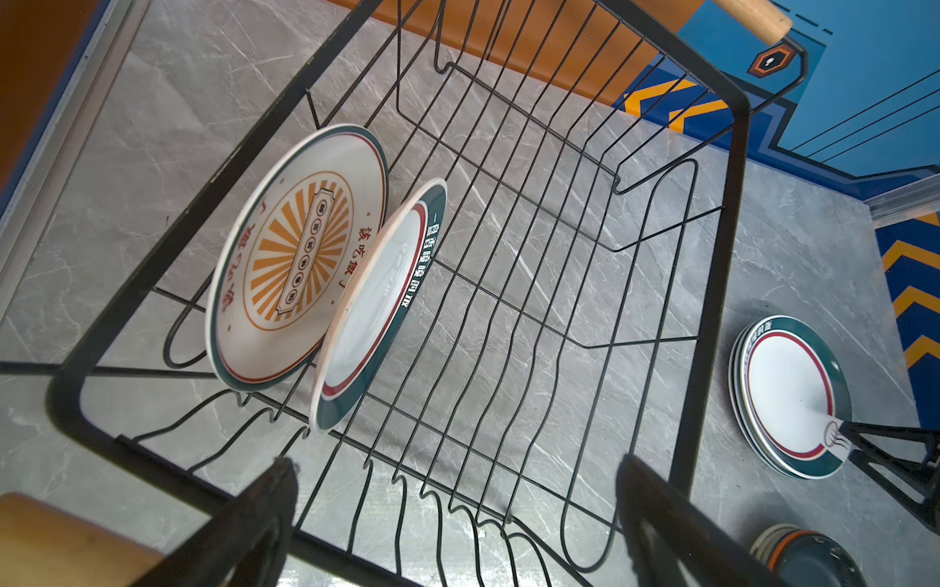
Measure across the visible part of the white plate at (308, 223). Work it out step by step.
Physical span ≈ 16.1 cm
Edges: (225, 382), (360, 127)
Span in the image = sqrt((360 - 225)^2 + (382 - 127)^2) = 289 px
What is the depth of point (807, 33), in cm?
39.0
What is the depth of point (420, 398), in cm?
31.6
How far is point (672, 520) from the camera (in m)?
0.072
